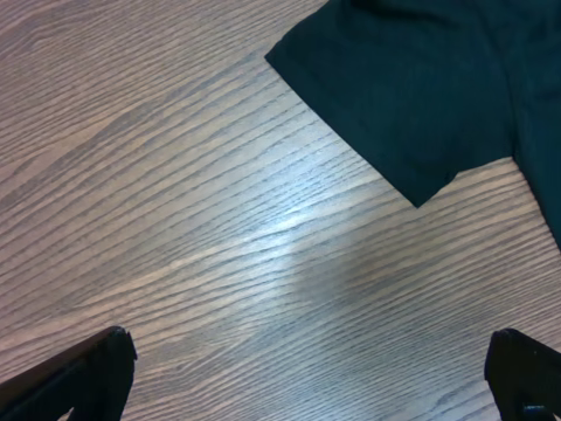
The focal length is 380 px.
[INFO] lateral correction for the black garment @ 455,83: right
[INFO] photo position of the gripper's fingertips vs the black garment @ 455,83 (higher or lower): lower
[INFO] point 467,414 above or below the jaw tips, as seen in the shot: below
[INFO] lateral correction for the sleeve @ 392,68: right
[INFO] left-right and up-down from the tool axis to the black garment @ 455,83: right 10.2cm, then up 4.1cm
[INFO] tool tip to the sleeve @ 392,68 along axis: 21.7cm
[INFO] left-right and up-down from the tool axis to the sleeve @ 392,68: right 5.7cm, then up 5.0cm
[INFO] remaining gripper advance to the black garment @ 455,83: 21.0cm
